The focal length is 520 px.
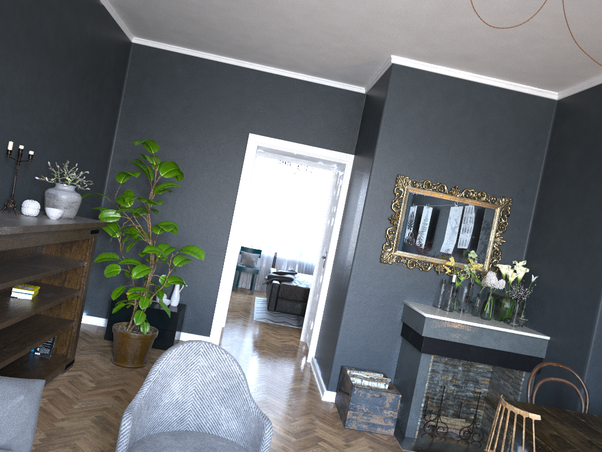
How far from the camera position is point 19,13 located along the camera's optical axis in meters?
3.13

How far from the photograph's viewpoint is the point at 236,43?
16.1 ft

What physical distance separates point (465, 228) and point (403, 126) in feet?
3.38

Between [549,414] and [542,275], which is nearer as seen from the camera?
[549,414]

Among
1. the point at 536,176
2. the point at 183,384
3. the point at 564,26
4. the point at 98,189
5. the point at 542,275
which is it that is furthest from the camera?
the point at 98,189

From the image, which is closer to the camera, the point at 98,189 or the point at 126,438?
the point at 126,438

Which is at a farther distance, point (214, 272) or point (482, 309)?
point (214, 272)

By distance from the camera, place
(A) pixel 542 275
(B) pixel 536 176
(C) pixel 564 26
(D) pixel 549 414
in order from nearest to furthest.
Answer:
(D) pixel 549 414 → (C) pixel 564 26 → (A) pixel 542 275 → (B) pixel 536 176

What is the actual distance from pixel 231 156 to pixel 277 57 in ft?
3.63

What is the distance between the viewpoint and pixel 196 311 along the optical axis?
5538 millimetres

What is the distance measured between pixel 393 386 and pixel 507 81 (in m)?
2.76

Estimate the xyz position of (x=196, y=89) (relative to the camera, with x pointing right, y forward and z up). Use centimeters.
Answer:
(-110, 545, 152)

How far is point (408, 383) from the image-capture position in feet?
13.7

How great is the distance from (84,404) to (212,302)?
2184mm

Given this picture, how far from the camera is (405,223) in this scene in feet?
14.7

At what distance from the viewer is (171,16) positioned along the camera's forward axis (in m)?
4.54

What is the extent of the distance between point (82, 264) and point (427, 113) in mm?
3074

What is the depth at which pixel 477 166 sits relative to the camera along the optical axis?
4540 millimetres

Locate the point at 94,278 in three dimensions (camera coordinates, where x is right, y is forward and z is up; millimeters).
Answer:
(-2158, 5445, -456)

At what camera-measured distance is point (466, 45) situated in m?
3.89

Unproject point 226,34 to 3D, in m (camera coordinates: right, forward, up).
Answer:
(-0.67, 4.72, 1.81)

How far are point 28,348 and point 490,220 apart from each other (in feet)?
12.1

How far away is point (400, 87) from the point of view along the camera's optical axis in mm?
4465
